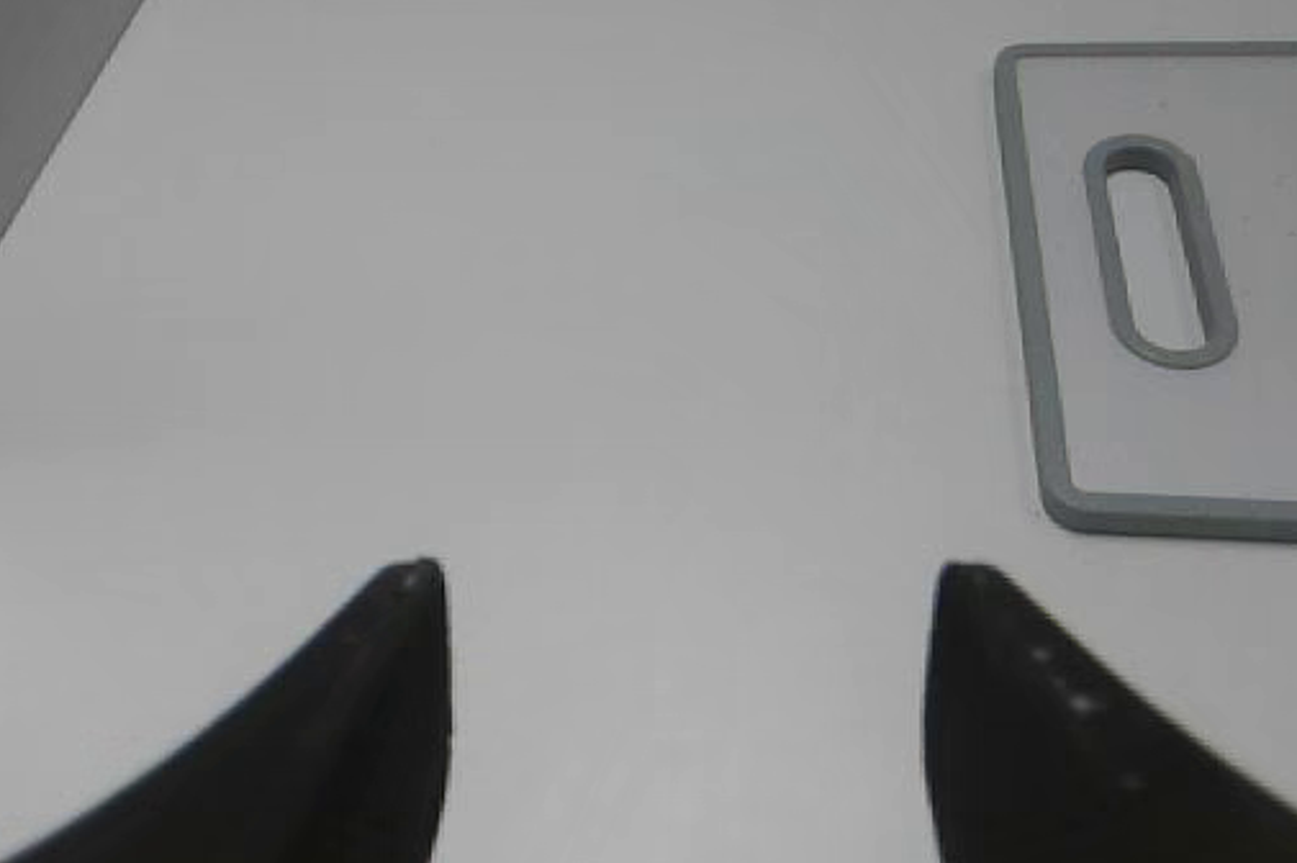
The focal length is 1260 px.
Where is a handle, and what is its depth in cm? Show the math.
Pixel: (1154, 155)
Opposite edges: (1101, 266), (1213, 238)
Apparent size = √((1213 − 1101)² + (266 − 238)²) = 115 px
True size ≈ 4.1 cm
Depth = focal length × true size / apparent size = 1260 × 4.1 / 115 = 44.9 cm
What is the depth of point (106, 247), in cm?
50.0
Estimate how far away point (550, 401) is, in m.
0.43
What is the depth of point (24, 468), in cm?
43.2
